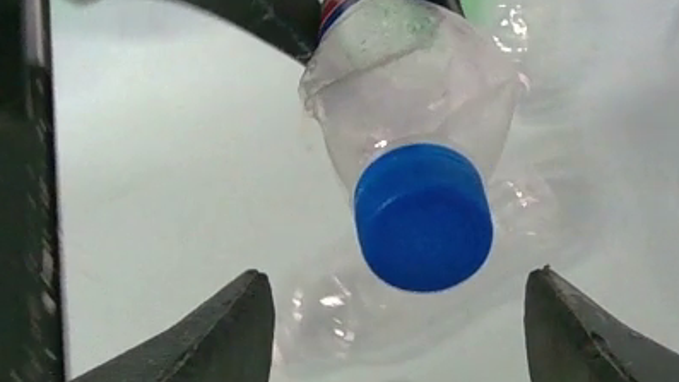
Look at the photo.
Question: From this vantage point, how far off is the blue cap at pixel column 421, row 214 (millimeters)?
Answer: 156 mm

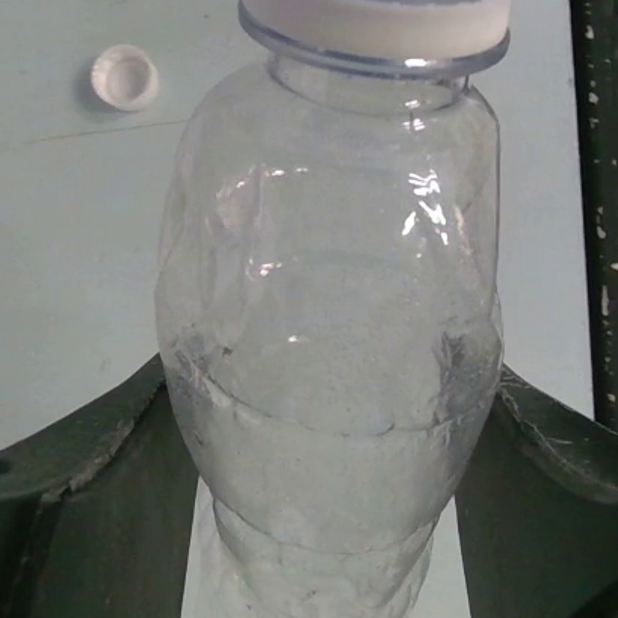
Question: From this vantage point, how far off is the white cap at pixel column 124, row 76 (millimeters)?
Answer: 331 mm

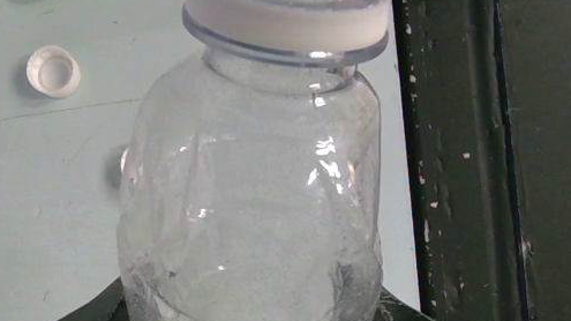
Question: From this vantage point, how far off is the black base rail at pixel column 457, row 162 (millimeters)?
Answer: 322 mm

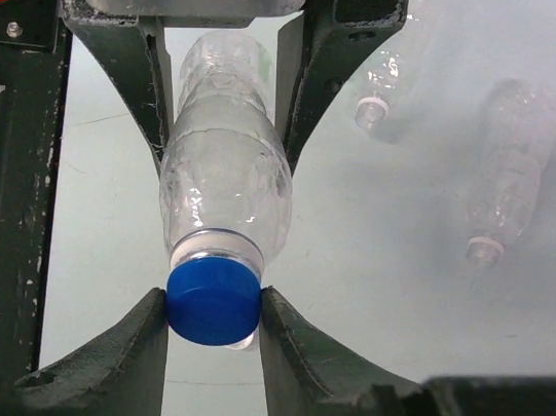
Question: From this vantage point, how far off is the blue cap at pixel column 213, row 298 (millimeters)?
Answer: 130 mm

